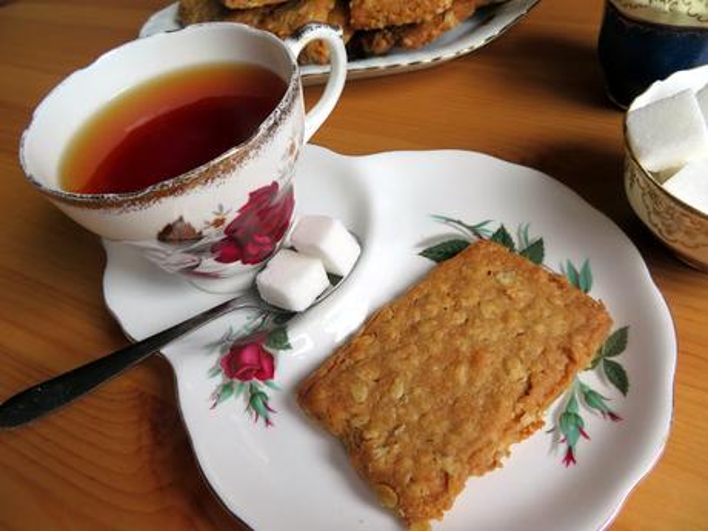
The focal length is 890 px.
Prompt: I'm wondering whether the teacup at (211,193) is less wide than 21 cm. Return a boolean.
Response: True

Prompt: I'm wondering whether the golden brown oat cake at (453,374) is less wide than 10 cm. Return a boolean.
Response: True

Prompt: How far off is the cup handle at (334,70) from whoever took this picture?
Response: 30.3 cm

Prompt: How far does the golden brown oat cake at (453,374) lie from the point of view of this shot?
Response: 26.5 cm

